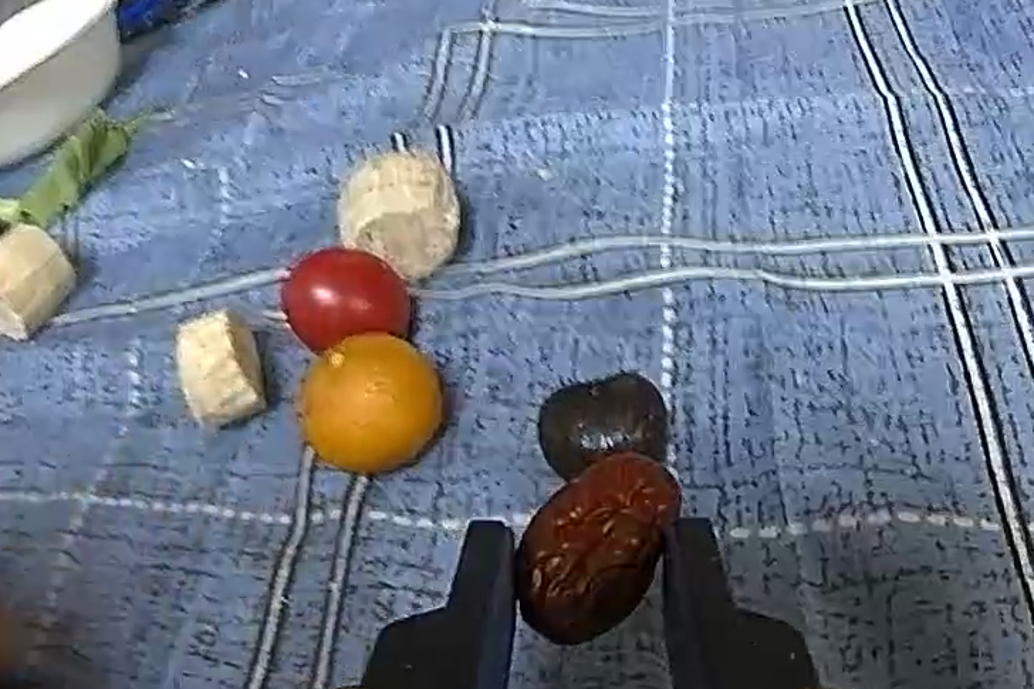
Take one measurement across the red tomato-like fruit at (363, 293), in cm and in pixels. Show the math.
Actual size ~ 3.2 cm
Opposite edges: (282, 308), (408, 285)
Size in the image = sqrt((408 - 282)**2 + (308 - 285)**2) = 128 px
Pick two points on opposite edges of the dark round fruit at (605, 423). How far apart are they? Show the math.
Actual size ~ 2.7 cm
Opposite edges: (537, 438), (667, 410)
Size in the image = sqrt((667 - 537)**2 + (438 - 410)**2) = 133 px
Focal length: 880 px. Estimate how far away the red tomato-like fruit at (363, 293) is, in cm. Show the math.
Distance = focal length * actual size / size in the image = 880 * 3.2 / 128 = 22.0 cm
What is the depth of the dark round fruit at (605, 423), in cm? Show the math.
Distance = focal length * actual size / size in the image = 880 * 2.7 / 133 = 17.9 cm
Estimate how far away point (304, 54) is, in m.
0.378
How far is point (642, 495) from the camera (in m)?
0.123
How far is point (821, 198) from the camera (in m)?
0.230
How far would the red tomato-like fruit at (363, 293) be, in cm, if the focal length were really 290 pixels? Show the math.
Distance = focal length * actual size / size in the image = 290 * 3.2 / 128 = 7.2 cm
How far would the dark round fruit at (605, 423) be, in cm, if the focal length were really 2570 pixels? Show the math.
Distance = focal length * actual size / size in the image = 2570 * 2.7 / 133 = 52.2 cm
